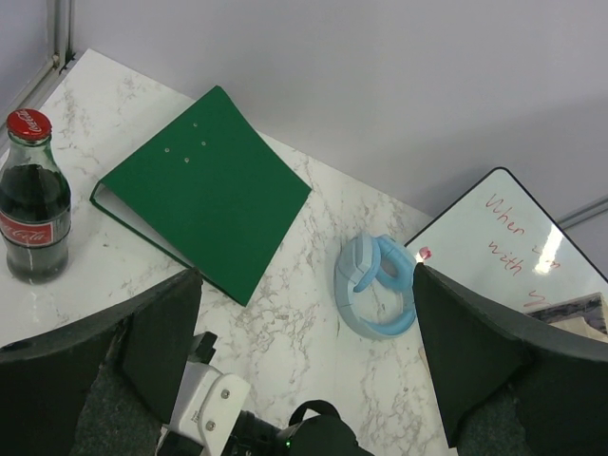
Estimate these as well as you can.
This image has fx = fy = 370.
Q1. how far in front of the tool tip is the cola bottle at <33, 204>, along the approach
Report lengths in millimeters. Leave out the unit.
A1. 154

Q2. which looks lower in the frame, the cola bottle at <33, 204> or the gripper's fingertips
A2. the gripper's fingertips

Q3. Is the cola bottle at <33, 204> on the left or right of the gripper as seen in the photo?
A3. left

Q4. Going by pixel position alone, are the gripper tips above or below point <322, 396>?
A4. above

